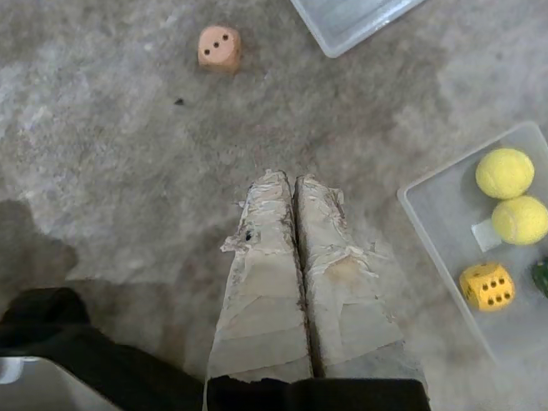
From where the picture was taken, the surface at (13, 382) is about 35.7 cm away.
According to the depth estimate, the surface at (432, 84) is 56.6 cm from the camera.
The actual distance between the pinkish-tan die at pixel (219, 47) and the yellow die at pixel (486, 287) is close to 46.9 cm.
